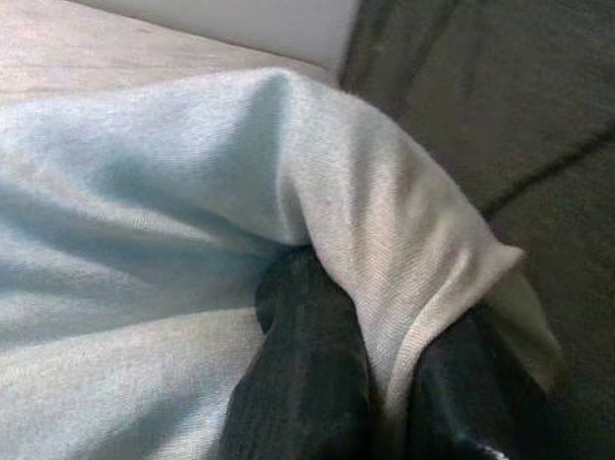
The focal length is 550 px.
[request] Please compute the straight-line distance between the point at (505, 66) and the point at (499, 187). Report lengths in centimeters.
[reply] The distance is about 8.4cm.
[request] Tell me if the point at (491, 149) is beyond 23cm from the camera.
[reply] Yes.
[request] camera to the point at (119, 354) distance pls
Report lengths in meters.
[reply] The point at (119, 354) sits about 0.089m away.
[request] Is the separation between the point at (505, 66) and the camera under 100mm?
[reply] No.
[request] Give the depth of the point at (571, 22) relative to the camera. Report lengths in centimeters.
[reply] Roughly 27.3cm from the viewpoint.
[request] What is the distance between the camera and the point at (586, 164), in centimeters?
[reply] Looks like 23.6cm.
